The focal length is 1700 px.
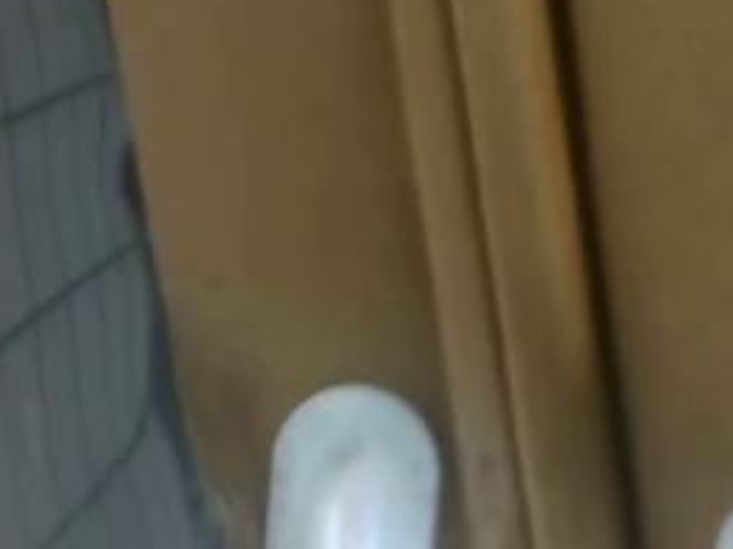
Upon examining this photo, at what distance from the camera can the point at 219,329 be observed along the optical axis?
0.16 m

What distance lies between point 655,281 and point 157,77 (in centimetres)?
4.8

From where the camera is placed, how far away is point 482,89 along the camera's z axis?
0.14 meters

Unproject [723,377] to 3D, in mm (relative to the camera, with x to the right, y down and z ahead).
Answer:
(29, 8, 140)

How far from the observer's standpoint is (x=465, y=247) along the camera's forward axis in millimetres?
148

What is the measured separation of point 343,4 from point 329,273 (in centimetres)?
2.3

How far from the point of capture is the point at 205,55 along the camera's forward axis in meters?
0.15

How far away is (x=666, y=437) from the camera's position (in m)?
0.14

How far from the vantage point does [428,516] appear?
0.15 m

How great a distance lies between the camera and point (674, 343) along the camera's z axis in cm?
14.2

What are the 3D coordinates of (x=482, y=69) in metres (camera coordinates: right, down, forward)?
(0.009, -0.017, 0.143)

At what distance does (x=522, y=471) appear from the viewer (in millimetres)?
149

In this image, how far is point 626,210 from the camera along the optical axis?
14.1 cm

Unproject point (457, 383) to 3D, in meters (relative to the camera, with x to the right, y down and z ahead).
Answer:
(0.008, 0.010, 0.150)
